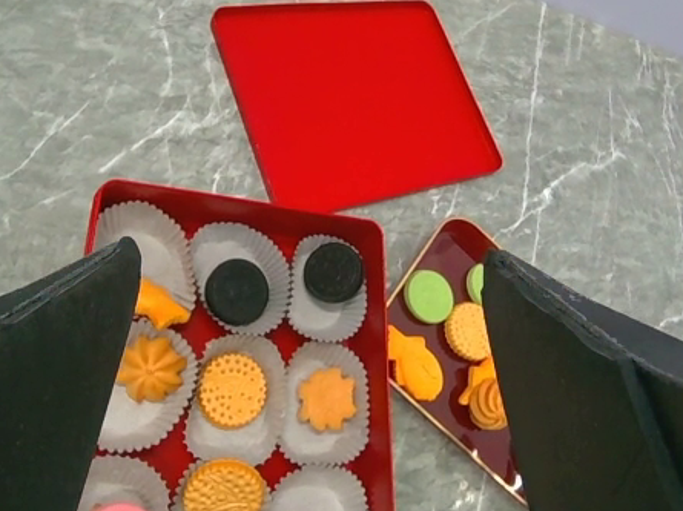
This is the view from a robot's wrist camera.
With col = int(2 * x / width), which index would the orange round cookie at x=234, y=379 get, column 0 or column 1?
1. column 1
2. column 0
2.
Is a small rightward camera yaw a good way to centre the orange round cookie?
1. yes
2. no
2.
